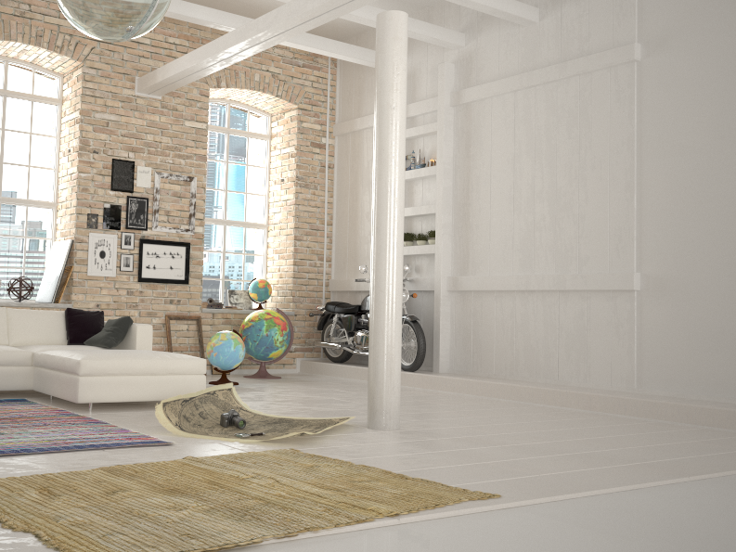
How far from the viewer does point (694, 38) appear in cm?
813

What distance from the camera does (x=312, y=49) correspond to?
33.5ft

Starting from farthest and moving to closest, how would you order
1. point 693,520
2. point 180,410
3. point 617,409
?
point 617,409
point 180,410
point 693,520

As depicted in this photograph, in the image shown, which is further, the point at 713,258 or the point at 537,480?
the point at 713,258

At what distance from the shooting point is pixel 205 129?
1055 cm

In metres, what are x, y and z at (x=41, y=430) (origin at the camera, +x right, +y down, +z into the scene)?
(-2.13, 1.02, 5.20)

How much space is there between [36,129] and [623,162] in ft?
21.9

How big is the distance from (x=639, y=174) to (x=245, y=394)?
14.4 feet

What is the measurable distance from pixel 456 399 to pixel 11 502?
595 centimetres

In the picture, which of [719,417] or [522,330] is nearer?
[719,417]

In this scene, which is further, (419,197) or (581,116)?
(419,197)

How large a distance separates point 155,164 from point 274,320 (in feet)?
8.04

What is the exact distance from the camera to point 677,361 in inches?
320

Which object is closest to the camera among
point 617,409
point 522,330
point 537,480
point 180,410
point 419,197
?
point 537,480

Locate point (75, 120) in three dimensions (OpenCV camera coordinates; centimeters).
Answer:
(-349, -187, 952)

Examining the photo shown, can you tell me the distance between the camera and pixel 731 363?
775cm

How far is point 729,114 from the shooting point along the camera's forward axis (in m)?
7.86

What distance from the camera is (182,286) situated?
10.3 m

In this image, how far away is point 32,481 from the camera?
12.0ft

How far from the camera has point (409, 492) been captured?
3.98 m

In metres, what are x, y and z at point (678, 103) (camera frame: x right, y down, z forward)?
(2.86, -1.61, 8.21)

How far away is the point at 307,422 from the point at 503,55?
546cm

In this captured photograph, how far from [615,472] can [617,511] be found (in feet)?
3.07
